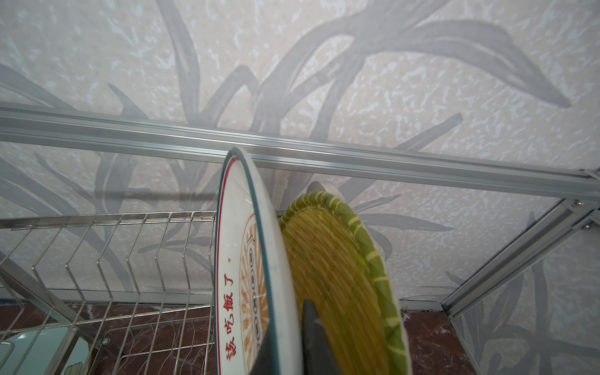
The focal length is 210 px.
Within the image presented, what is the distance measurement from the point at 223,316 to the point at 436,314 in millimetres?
577

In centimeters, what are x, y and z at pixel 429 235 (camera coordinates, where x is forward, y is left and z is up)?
(42.1, -27.4, -8.7)

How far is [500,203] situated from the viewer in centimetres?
37.1

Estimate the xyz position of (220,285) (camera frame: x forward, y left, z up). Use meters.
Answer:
(0.204, 0.068, -0.087)

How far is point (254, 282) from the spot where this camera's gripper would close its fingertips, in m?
0.069

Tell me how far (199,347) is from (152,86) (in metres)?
0.443

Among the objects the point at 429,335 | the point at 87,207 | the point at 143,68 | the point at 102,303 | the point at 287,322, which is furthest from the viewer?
the point at 429,335

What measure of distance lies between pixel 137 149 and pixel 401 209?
0.405 metres

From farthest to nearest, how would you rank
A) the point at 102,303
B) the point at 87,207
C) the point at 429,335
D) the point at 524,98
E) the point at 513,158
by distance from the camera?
the point at 429,335
the point at 102,303
the point at 87,207
the point at 513,158
the point at 524,98

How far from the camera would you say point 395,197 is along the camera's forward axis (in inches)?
14.09

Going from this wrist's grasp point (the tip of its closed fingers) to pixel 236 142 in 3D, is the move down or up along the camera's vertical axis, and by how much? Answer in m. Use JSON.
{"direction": "up", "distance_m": 0.102}

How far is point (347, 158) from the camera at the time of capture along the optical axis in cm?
27.3

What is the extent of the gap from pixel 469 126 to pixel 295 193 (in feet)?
0.839

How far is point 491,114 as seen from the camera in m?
0.274

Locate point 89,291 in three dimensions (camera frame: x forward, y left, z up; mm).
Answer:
(474, 454, -214)

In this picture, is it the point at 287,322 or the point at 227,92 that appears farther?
the point at 227,92

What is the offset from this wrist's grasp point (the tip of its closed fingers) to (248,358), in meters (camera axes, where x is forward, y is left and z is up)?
(0.075, 0.034, -0.076)

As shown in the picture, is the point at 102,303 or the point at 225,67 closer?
the point at 225,67

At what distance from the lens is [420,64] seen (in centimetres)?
23.7

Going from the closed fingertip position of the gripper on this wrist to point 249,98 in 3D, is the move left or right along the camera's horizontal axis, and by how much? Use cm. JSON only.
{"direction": "left", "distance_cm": 5.0}

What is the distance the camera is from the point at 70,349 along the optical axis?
0.948 ft

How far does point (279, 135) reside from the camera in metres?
0.282

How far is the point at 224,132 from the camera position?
259mm

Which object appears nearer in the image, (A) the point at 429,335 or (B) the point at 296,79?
(B) the point at 296,79

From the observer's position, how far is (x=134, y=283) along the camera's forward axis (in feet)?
1.557

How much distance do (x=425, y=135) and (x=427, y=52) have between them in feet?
0.326

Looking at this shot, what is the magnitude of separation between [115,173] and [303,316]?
1.156 ft
